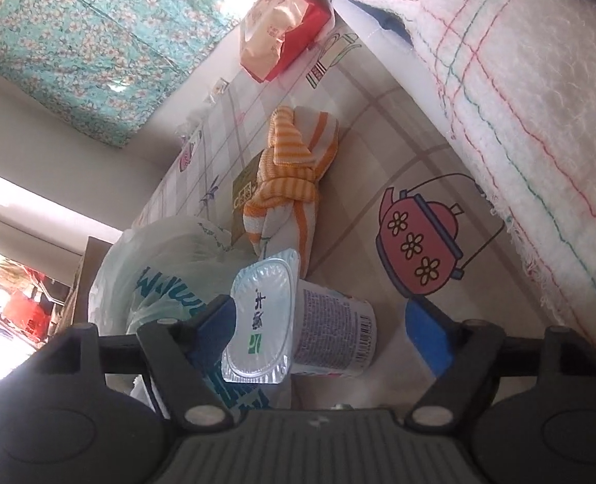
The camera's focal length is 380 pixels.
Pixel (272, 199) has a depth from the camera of 249 mm.
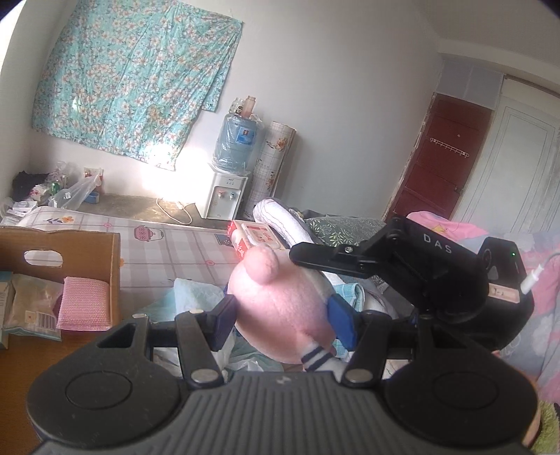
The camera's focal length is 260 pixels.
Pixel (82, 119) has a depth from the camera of 1259 mm.
